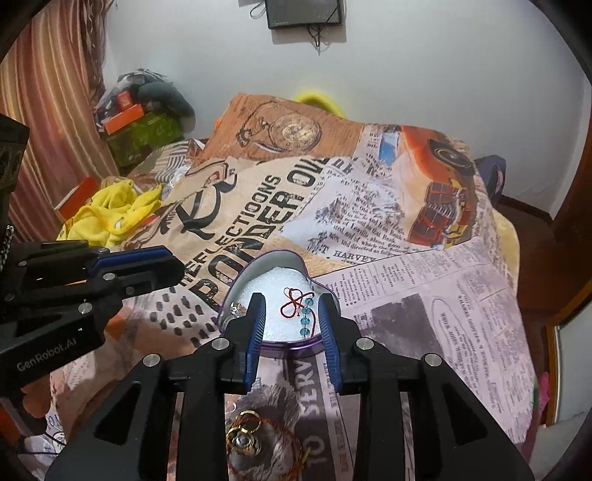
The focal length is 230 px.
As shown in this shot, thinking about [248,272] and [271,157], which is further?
[271,157]

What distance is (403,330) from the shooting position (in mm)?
177

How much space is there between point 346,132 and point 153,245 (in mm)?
572

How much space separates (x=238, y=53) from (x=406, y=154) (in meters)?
1.232

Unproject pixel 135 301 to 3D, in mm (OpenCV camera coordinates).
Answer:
(-153, 57, 186)

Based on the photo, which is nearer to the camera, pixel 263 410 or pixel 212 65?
pixel 263 410

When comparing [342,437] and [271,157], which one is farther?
[271,157]

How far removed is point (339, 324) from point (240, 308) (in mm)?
118

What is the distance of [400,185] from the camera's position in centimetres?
38.8

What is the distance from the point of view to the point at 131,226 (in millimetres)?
440

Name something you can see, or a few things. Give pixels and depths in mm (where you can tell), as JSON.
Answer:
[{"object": "silver ring", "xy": [236, 308]}, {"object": "red cord", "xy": [281, 426]}, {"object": "purple heart-shaped tin", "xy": [281, 255], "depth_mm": 223}]

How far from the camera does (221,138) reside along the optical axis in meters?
0.545

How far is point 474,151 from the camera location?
3.204 feet

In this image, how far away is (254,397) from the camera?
0.493 feet

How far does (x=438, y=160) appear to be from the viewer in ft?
1.471

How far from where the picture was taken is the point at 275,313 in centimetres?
18.6

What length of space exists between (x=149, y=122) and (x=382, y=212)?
5.214 ft

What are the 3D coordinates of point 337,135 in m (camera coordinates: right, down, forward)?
(0.125, -0.279, 0.528)
